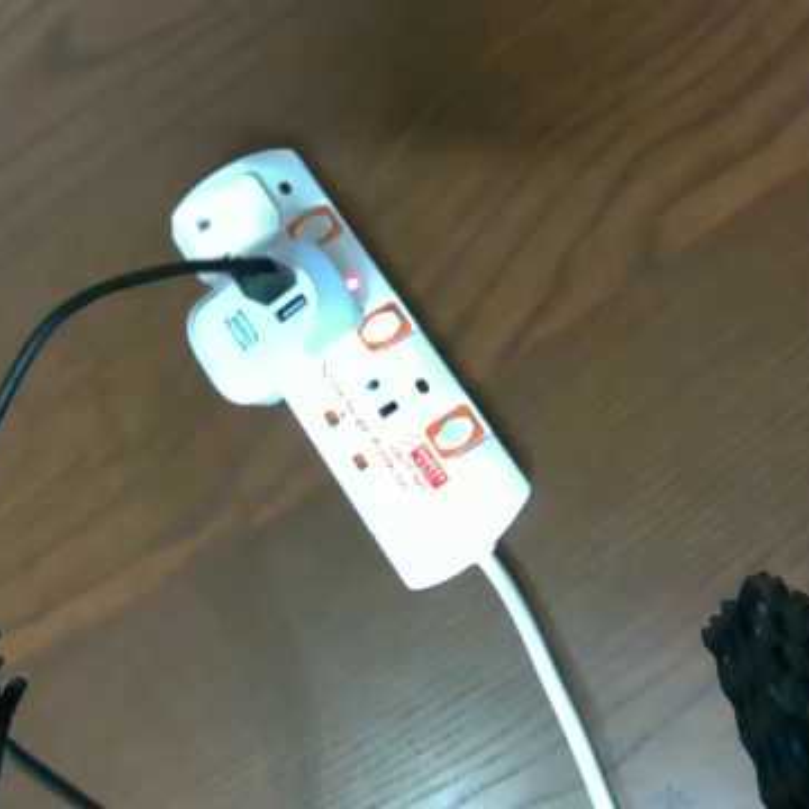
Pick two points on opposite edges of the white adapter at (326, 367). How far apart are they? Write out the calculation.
True size ≈ 20.2 cm
Edges: (198, 187), (466, 564)
Apparent size = √((466 − 198)² + (564 − 187)²) = 463 px
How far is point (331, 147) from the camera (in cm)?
34.7
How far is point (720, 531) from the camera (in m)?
0.295
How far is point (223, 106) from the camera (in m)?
0.362
